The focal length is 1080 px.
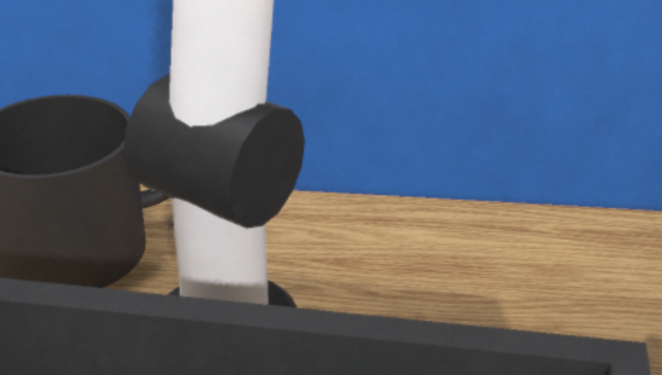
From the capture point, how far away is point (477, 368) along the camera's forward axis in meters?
0.366

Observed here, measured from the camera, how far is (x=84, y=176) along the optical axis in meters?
0.539

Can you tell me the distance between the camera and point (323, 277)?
58.7 cm

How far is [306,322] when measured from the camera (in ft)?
1.220

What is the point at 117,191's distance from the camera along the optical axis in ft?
1.835

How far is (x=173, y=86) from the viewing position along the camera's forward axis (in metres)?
0.439

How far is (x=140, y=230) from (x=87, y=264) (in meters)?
0.040

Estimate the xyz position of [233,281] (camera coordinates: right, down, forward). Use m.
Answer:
(-0.043, 0.041, 0.475)

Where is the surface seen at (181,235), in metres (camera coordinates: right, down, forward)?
(-0.065, 0.021, 0.470)

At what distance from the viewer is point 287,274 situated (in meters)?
0.589

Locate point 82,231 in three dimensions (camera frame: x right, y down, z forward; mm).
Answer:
(-128, 23, 554)

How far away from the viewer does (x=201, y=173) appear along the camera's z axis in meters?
0.433

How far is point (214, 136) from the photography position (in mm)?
430

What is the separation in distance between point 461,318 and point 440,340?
19.8 centimetres
